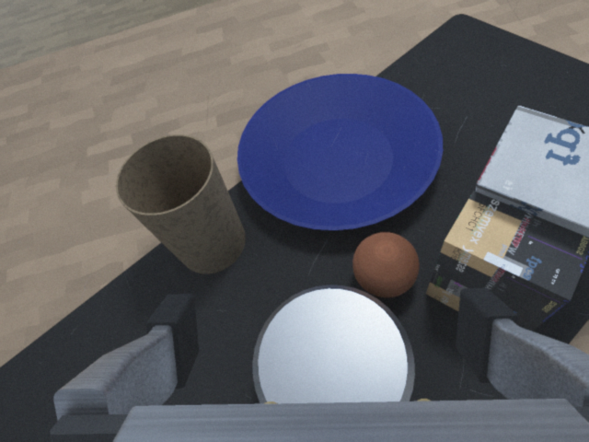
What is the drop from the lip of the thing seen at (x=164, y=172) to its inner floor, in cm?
8
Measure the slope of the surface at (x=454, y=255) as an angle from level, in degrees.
90
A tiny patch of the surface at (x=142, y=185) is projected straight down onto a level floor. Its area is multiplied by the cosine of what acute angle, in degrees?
88
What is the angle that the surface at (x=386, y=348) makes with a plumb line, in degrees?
90
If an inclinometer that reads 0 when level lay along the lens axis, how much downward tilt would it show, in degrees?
58
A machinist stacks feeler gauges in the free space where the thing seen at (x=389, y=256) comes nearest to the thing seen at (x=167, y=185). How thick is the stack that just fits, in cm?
8
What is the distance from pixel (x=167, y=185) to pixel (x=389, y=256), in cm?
15
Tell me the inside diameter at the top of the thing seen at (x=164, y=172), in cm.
5
